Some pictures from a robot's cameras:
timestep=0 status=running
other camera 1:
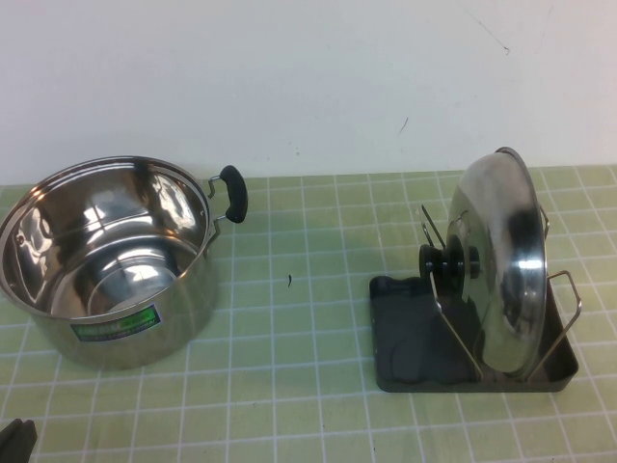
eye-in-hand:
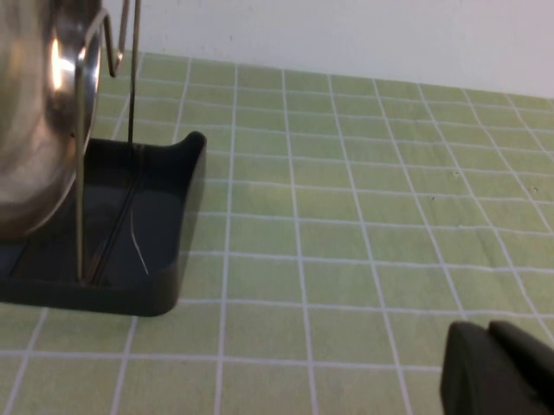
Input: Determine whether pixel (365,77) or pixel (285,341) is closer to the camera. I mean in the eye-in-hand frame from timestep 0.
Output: Pixel (285,341)
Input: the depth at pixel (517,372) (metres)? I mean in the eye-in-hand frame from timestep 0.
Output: Around 0.092m
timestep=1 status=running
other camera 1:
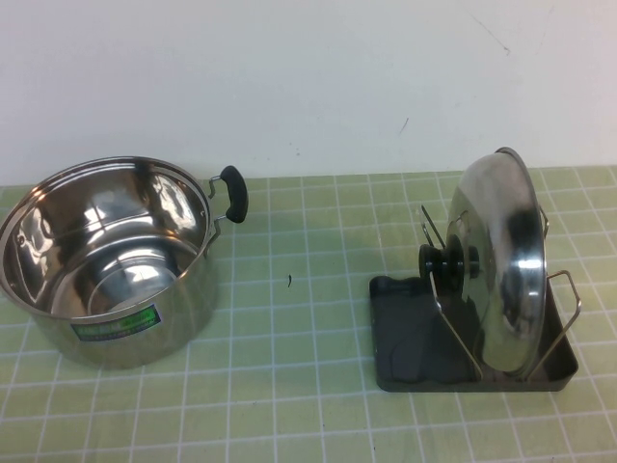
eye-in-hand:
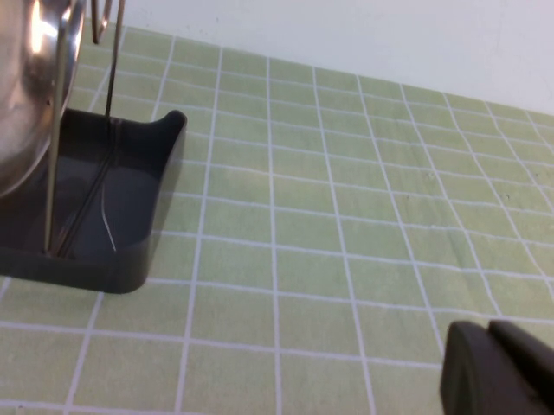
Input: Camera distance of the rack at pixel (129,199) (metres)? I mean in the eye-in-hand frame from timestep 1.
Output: Around 0.366m
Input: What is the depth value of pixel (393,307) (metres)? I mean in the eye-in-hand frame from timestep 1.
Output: Around 0.353m
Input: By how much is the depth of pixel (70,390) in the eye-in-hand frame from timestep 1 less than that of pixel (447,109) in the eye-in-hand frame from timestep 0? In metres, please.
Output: 0.315m
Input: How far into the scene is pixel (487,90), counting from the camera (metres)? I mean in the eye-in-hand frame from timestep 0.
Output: Around 0.626m
